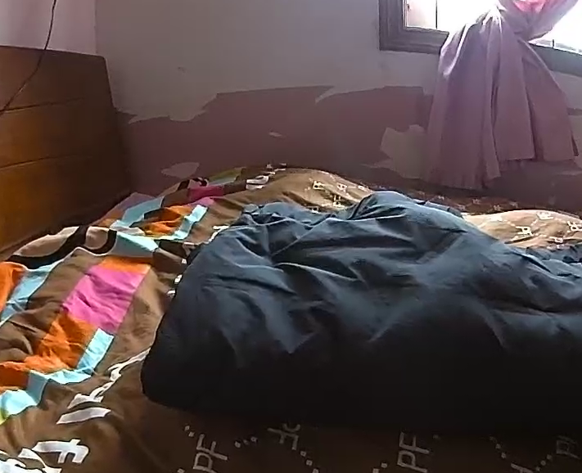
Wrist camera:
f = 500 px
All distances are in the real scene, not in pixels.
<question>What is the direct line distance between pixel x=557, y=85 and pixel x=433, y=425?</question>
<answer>143.2cm</answer>
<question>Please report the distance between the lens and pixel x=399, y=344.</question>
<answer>34.4cm</answer>
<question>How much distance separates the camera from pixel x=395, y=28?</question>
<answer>148.9cm</answer>
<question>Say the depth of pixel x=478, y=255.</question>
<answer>40.8cm</answer>
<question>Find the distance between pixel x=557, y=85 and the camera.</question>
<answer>140.1cm</answer>
